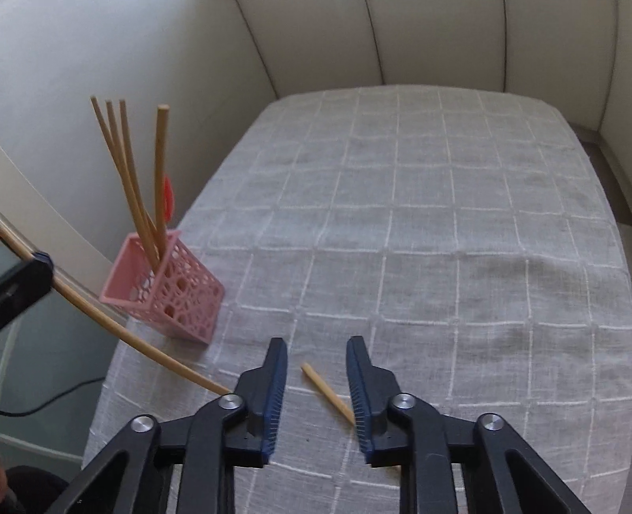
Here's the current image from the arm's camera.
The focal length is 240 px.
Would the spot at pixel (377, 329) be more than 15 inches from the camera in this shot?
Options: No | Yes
No
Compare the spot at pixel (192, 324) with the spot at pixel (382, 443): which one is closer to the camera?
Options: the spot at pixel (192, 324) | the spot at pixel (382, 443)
the spot at pixel (382, 443)
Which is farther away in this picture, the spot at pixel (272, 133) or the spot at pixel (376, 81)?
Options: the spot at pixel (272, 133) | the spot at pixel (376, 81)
the spot at pixel (376, 81)
